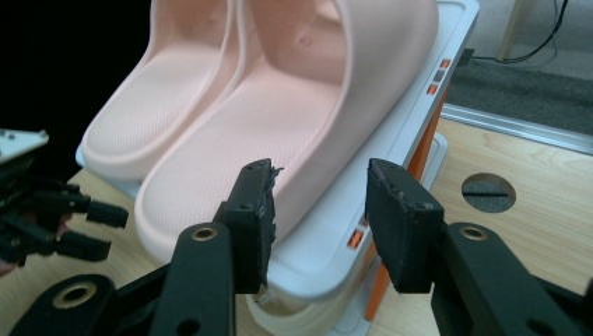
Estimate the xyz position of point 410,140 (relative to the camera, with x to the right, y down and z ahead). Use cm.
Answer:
(6.4, -1.5, 17.0)

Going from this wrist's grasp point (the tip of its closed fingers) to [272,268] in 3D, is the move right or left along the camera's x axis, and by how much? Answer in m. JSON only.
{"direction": "left", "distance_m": 0.020}

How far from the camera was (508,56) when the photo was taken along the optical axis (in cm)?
132.4

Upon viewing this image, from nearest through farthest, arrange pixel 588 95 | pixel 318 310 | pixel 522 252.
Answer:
pixel 318 310 < pixel 522 252 < pixel 588 95

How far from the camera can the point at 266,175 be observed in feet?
0.30

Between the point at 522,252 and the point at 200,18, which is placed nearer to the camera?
the point at 200,18

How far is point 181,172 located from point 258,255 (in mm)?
142

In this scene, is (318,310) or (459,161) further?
(459,161)

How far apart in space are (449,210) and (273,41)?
245mm

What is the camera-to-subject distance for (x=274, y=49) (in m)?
0.22

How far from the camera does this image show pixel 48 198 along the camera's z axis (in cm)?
30.4

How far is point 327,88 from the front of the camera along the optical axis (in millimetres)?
213

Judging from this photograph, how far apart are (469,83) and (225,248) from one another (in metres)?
1.49

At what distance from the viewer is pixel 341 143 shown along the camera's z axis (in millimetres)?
163

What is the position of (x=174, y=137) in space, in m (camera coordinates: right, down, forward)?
(-0.085, -0.021, 0.212)

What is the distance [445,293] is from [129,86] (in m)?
0.26

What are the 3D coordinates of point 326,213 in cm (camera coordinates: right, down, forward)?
(1.6, 2.3, 15.5)

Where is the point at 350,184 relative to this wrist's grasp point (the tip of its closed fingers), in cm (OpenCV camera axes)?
(2.0, 0.2, 5.0)

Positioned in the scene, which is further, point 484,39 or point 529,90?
point 484,39

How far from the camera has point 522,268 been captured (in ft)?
0.19

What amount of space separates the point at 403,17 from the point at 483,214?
0.746 ft

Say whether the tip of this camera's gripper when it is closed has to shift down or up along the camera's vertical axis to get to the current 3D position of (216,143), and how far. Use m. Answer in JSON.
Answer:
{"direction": "up", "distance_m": 0.023}

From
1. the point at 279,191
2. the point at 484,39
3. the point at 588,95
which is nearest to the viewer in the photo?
the point at 279,191

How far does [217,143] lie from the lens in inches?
8.16

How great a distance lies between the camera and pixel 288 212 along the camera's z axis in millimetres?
150

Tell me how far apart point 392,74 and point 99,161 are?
0.653 ft

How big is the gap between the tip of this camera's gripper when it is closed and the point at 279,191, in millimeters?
37
